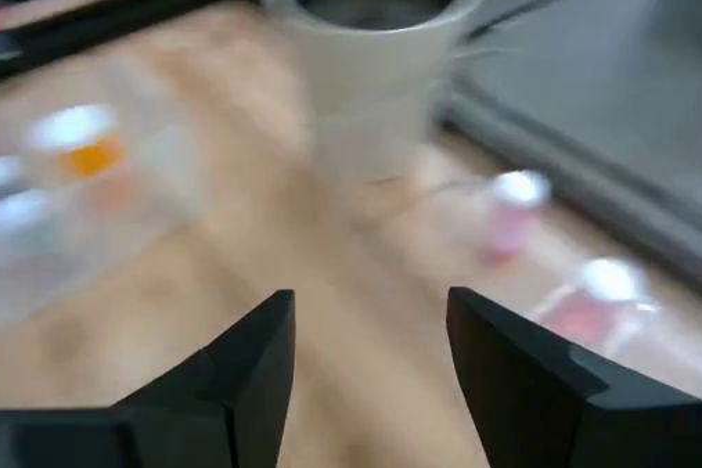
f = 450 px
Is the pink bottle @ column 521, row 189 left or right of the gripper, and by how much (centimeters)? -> My estimate is 9.9cm right.
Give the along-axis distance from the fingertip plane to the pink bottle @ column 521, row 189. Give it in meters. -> Approximately 0.170m.
